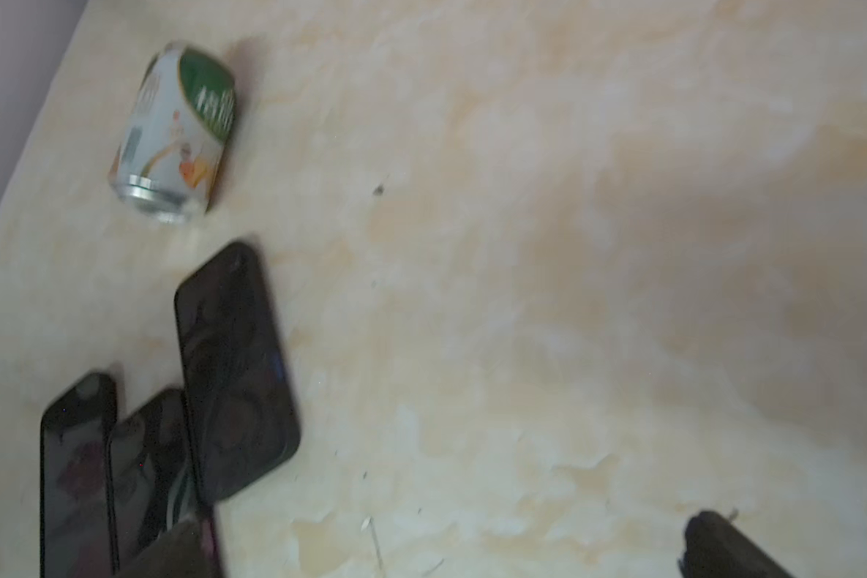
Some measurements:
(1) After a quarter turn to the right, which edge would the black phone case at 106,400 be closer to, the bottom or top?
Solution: top
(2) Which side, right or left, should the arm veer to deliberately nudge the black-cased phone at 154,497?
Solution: left
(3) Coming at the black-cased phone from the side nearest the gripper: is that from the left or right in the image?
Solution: right
